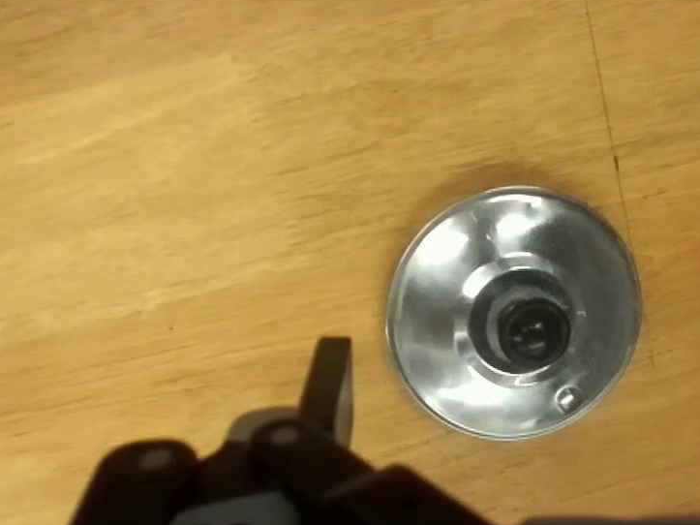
> Any idea how wide the round silver metal lid is (centimetres)?
My estimate is 9.0 cm.
